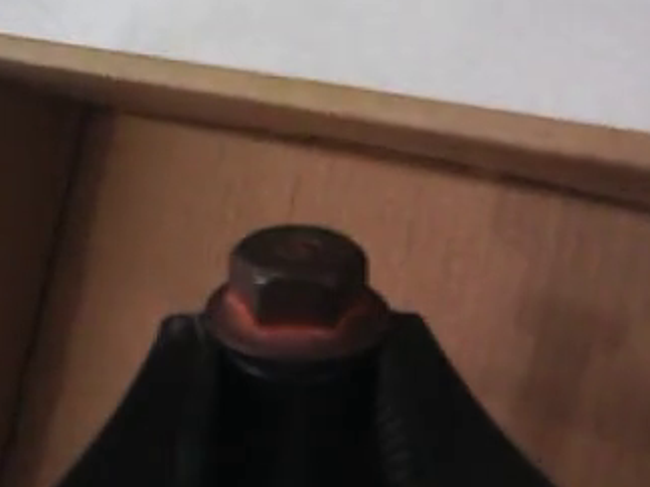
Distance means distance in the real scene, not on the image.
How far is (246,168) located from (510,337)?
5.8cm

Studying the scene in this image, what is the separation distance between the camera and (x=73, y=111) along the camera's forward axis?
198mm

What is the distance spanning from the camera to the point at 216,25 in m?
0.19

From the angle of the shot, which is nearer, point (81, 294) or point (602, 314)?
point (602, 314)

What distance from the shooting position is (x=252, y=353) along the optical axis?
9.9 centimetres

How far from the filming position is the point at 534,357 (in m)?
0.17

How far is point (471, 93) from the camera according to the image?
16.9 centimetres

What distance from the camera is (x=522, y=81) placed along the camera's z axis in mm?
166

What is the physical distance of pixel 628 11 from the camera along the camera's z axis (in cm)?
15.7

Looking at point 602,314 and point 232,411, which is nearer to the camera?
point 232,411

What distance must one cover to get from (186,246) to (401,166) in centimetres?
4.7

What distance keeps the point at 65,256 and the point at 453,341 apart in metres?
0.08

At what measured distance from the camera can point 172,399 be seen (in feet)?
0.34

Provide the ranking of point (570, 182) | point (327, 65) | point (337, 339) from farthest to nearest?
point (327, 65) > point (570, 182) > point (337, 339)

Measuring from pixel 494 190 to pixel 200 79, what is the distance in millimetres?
56

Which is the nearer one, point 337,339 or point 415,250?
point 337,339

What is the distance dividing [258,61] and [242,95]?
2.02 inches

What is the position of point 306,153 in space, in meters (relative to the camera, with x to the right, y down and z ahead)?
(-0.003, -0.017, 0.182)

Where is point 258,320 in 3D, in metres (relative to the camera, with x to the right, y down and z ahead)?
(-0.007, 0.008, 0.101)

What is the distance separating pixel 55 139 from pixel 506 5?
9.2cm

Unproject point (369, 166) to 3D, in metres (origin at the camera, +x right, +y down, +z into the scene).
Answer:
(0.008, -0.014, 0.177)

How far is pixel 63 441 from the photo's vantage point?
203 mm

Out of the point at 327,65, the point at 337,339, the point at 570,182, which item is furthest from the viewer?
the point at 327,65
